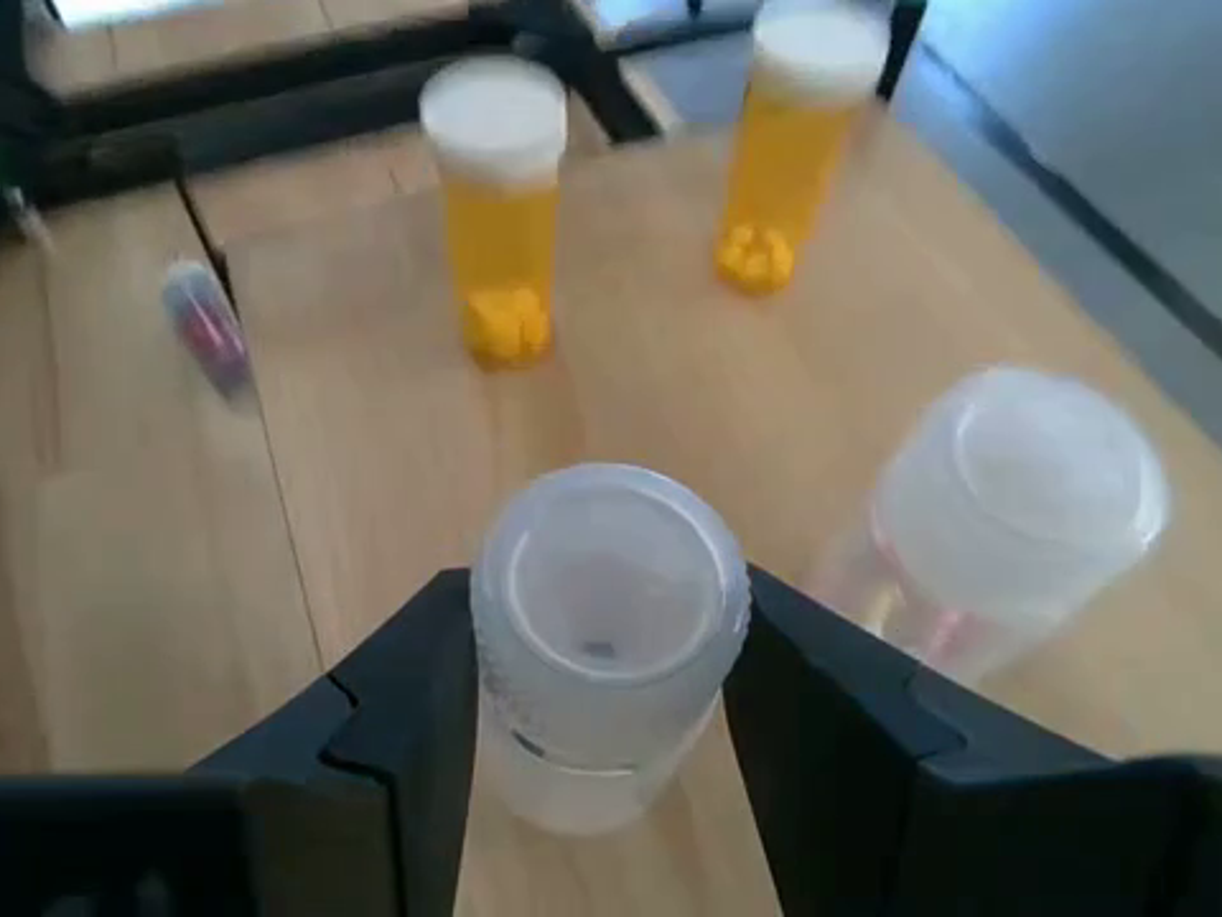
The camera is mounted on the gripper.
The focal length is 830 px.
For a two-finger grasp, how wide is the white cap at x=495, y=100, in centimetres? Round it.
3 centimetres.
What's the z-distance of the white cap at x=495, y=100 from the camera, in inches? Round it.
6 inches.
